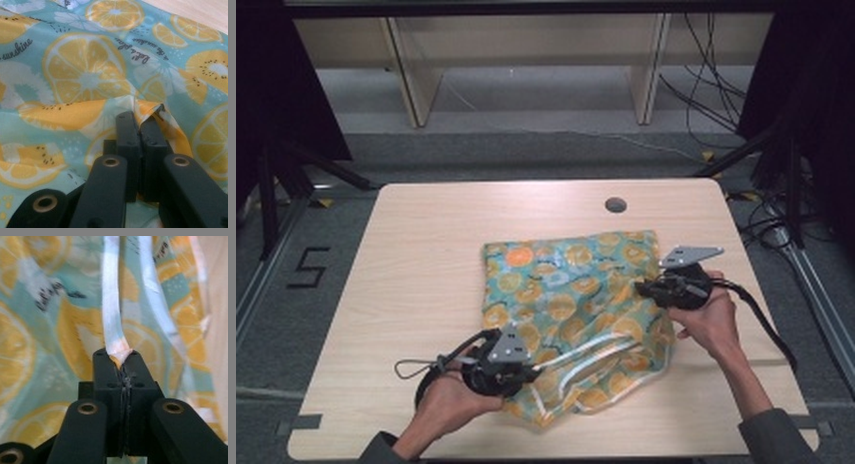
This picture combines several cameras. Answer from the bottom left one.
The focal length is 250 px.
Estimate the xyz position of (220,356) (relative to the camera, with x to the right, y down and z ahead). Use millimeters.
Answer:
(77, 5, 187)

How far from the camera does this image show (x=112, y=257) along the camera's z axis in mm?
159

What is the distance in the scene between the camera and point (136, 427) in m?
0.080

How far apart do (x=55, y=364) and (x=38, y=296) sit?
4.9 centimetres

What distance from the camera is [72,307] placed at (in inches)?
6.85

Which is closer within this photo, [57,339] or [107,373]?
[107,373]

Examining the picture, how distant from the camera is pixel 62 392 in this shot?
0.159 m

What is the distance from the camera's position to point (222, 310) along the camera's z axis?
0.670 feet

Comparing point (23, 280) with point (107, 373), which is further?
point (23, 280)

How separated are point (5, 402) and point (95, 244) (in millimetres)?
131

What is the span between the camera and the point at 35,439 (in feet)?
0.456

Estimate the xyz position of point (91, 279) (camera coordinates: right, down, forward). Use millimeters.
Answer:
(-17, -52, 184)

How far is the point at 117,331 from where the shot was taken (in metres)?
0.118

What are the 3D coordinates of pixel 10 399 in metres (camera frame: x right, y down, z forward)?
(-0.064, 0.031, 0.150)

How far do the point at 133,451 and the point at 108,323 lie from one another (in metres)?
0.063

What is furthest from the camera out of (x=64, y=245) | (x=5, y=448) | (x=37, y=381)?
(x=64, y=245)

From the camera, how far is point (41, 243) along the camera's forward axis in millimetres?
184

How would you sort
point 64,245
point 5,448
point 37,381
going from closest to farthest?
point 5,448 → point 37,381 → point 64,245

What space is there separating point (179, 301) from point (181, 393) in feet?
0.236

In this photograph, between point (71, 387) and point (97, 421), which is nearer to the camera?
point (97, 421)

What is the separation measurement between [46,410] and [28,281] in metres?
0.090

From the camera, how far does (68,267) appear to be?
0.600ft
